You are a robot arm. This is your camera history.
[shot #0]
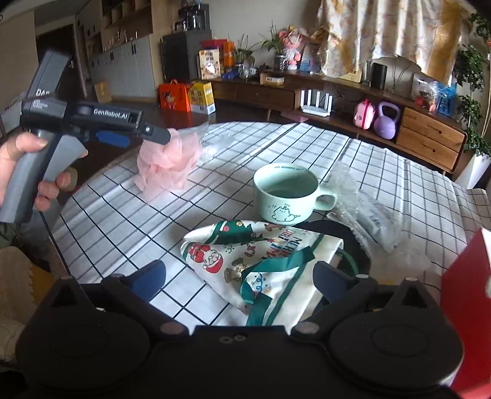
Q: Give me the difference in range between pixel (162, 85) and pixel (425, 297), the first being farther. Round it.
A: 2.1 m
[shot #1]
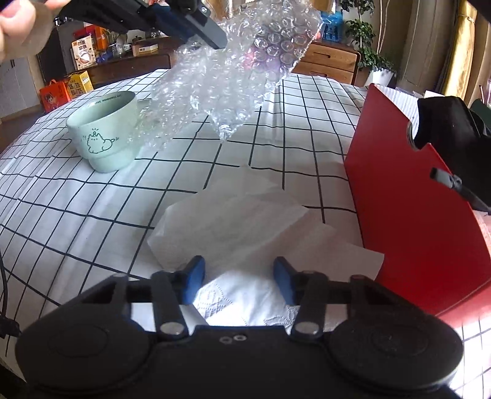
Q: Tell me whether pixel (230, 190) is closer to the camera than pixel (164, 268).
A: no
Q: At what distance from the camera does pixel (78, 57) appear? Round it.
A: 1.3 m
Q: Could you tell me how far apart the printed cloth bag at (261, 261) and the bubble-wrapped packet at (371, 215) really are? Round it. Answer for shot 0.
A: 0.2 m
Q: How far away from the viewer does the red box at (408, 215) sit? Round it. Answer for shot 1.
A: 0.1 m
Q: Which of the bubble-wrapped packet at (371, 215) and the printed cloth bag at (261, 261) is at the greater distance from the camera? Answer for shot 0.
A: the bubble-wrapped packet
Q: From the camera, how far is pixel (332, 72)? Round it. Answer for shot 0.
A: 1.5 m
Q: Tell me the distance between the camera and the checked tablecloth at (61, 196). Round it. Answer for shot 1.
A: 0.2 m
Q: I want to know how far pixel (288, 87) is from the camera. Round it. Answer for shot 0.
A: 1.6 m
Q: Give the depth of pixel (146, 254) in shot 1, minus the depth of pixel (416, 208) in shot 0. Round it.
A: -0.2 m
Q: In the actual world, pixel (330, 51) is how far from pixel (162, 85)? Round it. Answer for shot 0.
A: 1.8 m
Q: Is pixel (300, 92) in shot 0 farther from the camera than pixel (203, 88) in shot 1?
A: yes
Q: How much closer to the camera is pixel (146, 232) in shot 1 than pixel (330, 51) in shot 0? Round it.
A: 1.2 m
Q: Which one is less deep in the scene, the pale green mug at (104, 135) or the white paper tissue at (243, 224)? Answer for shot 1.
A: the white paper tissue
